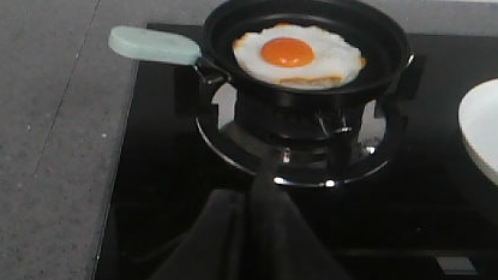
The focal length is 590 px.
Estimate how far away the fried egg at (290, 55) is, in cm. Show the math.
Real size ≈ 10.6 cm
Opposite edges: (234, 51), (365, 61)
Size in the image = √((365 - 234)² + (61 - 51)²) = 131 px
Depth = focal length · real size / size in the image = 590 · 10.6 / 131 = 47.7 cm
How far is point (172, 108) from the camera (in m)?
0.516
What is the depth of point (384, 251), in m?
0.402
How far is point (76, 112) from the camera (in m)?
0.507
